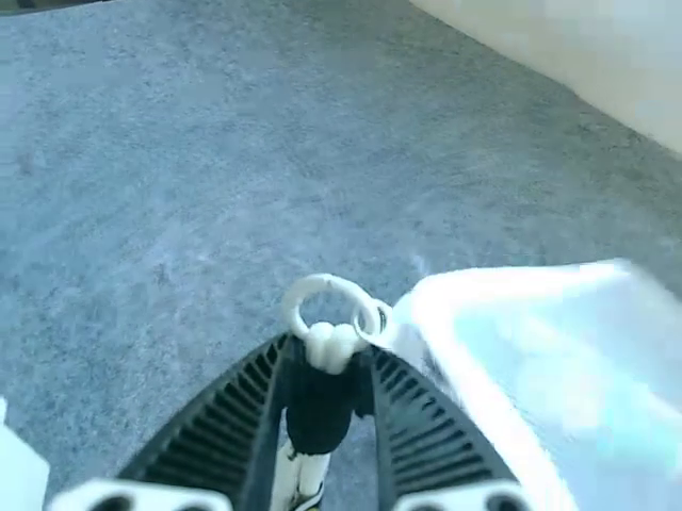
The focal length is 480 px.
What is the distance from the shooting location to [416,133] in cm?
40.6

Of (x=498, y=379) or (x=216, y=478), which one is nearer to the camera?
(x=216, y=478)

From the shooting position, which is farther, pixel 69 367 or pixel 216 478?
pixel 69 367

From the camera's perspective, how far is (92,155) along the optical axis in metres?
0.327

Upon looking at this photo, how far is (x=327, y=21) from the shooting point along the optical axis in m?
0.543

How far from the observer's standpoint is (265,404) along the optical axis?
0.104 meters

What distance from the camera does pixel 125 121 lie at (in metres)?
0.359

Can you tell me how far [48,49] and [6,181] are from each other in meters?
0.190

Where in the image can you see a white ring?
(302, 293)

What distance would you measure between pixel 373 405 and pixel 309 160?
27.5 cm

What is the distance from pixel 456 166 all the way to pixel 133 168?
23.7 centimetres

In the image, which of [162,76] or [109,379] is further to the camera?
[162,76]

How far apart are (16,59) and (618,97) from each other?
527mm

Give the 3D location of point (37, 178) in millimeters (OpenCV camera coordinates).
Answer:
(-200, -49, 304)

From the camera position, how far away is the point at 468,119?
432mm

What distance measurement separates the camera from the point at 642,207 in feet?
1.219

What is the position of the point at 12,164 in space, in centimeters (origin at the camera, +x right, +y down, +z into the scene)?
(-22.0, -5.9, 30.9)

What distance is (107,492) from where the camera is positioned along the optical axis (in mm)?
70
